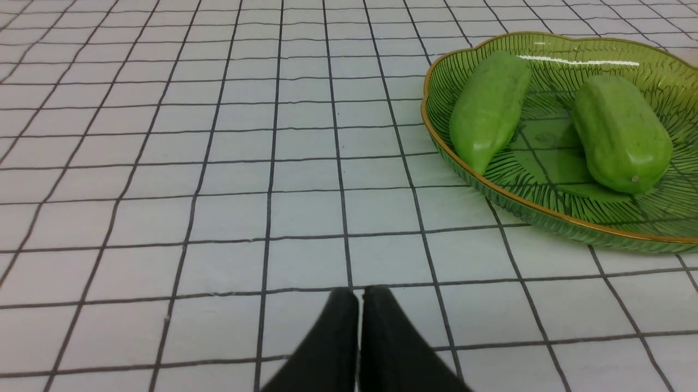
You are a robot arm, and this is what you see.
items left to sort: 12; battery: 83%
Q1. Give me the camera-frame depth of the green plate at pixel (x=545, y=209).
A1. Around 26.8 cm.

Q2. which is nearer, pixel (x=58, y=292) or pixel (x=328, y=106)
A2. Closer: pixel (x=58, y=292)

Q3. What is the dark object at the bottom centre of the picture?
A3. It is the robot's or hand-held gripper.

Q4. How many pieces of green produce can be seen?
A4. There are two.

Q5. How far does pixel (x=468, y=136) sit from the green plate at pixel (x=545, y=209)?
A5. Close to 7.7 cm.

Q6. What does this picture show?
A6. A dark gripper points at a white surface with a grid of dark lines, where a green dish with a gold-coloured rim holds two green vegetables or fruits.

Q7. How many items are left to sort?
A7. 12 items

